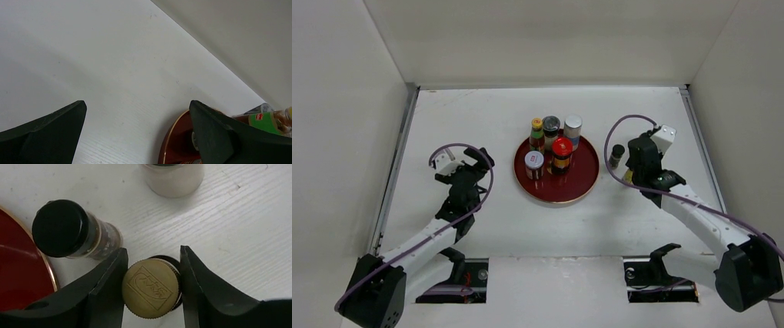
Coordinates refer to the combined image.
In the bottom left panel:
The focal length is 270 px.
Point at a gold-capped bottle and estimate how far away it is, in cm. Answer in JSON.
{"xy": [150, 288], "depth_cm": 11.5}
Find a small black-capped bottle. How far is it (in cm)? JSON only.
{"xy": [69, 231], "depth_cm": 18.1}
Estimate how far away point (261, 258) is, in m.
0.269
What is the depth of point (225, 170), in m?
0.290
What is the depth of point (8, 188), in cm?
31.0
